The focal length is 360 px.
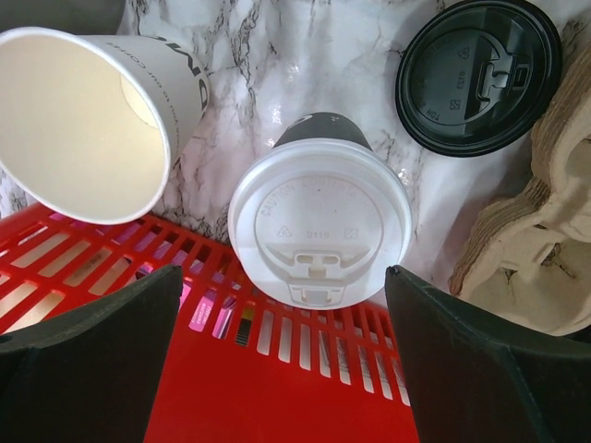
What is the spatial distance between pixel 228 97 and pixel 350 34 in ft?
0.300

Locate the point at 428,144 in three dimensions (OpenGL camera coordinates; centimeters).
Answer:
(8.8, 5.5, -24.3)

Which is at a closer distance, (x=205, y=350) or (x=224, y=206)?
(x=205, y=350)

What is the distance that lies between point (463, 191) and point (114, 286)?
0.254 meters

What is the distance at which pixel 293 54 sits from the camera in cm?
23.5

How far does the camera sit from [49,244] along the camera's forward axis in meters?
0.229

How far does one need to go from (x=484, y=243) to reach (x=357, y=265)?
0.355ft

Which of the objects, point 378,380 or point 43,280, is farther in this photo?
point 378,380

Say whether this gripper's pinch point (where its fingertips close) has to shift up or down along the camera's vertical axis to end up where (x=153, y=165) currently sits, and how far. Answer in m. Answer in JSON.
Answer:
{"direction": "up", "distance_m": 0.053}

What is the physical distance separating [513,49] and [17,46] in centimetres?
25.4

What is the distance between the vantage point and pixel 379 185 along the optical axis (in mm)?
155

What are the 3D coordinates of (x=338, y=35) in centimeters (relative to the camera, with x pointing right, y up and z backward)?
(2.6, 12.0, -22.6)

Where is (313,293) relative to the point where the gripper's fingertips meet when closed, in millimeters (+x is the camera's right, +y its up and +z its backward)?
(14, -15, -35)

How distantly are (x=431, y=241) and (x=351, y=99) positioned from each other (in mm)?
138

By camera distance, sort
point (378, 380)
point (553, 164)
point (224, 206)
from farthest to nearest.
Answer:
point (224, 206), point (378, 380), point (553, 164)

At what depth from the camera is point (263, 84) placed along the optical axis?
0.809 ft

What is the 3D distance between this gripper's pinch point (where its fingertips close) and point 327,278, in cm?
3.9

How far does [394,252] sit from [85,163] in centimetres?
16.9

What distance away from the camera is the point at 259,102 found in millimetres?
254

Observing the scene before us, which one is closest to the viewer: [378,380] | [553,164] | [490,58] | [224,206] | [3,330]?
[3,330]

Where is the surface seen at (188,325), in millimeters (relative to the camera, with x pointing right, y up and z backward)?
(-68, -62, -224)

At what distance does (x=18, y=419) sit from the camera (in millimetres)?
63

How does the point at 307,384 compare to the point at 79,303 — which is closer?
the point at 79,303

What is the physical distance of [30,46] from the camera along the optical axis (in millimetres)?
142

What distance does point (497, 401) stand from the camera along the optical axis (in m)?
0.067

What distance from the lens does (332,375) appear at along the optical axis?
23.8 cm

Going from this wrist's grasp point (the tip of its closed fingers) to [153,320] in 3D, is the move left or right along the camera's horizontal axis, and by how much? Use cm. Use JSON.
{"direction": "left", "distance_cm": 4.2}
